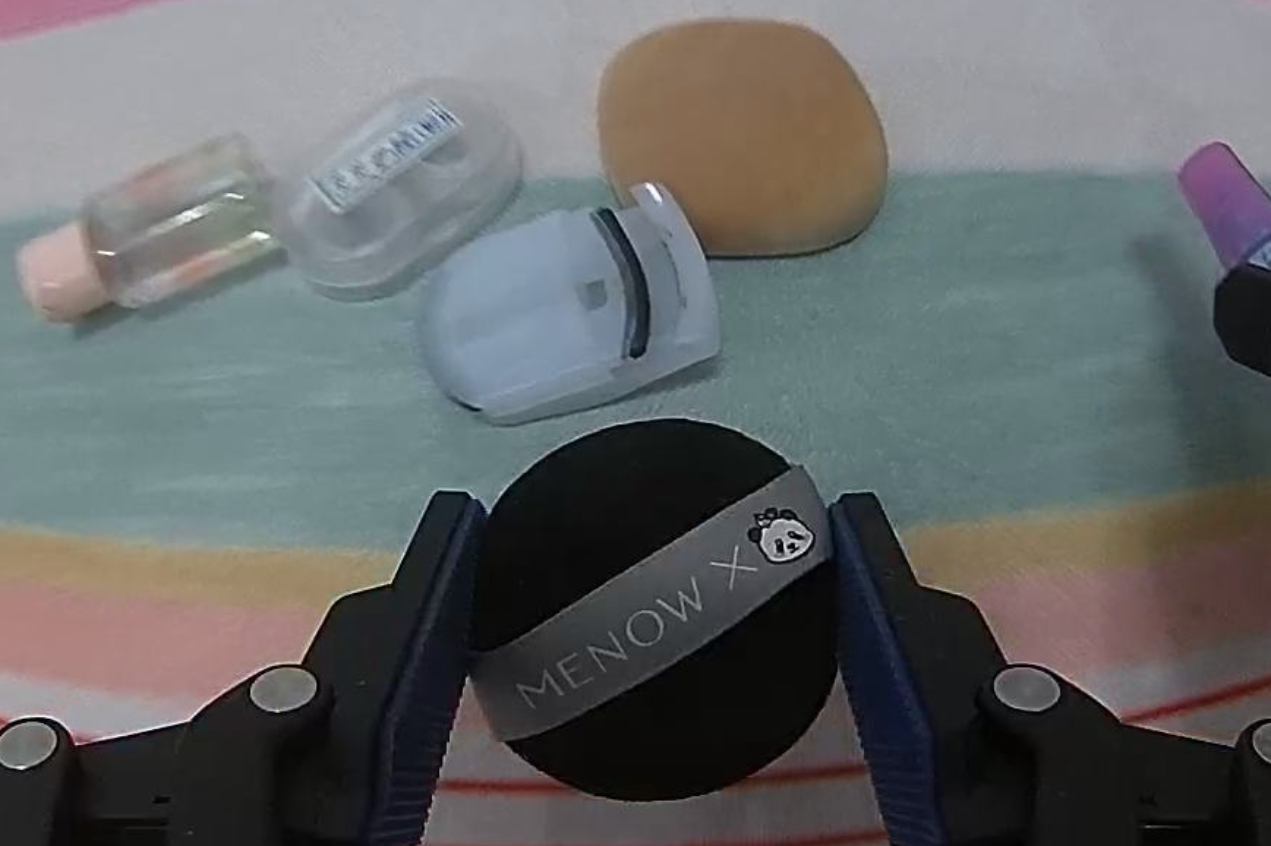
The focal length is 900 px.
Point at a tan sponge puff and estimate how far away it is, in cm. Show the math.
Location: (754, 123)
Edge pixels: (599, 137), (883, 137)
Size in pixels = 883 - 599 = 284 px
Physical size ~ 6.3 cm
Depth = focal length * physical size / size in pixels = 900 * 6.3 / 284 = 20.0 cm
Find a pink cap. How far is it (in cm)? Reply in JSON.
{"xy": [63, 289], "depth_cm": 16.8}
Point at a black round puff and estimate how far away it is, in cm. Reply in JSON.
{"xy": [608, 493], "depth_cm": 11.8}
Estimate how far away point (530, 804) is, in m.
0.13
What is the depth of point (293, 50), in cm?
23.0
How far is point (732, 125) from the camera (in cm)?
19.2
